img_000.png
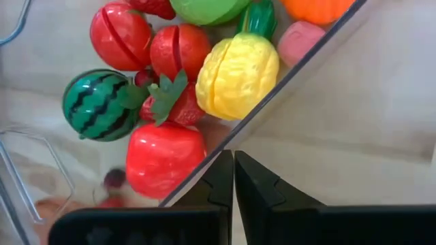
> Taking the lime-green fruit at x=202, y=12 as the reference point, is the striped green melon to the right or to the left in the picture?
left
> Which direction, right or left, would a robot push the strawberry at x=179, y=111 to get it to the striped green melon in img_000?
left
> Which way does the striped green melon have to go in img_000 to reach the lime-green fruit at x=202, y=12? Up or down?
up
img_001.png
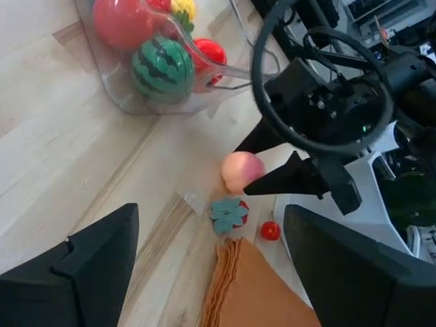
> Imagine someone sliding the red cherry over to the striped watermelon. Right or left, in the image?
left
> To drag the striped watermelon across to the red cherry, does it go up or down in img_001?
down
